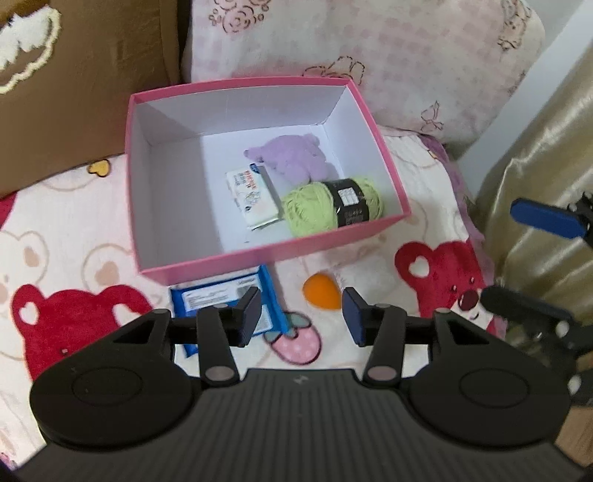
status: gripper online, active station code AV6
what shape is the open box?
it's rectangular.
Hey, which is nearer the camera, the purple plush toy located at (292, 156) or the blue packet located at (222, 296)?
The blue packet
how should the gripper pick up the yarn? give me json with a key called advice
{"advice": "grip it gently around the paper band and lift slowly so no strands get snagged"}
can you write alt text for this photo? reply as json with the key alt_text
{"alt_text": "a robot gripper above a bed with a pink-edged open box holding a few small items, on bedding printed with cartoon bears"}
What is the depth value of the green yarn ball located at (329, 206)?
About 0.312 meters
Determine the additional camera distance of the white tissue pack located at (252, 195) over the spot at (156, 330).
About 0.270 meters
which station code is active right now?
the active station code is AV6.
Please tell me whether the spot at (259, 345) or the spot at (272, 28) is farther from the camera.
The spot at (259, 345)
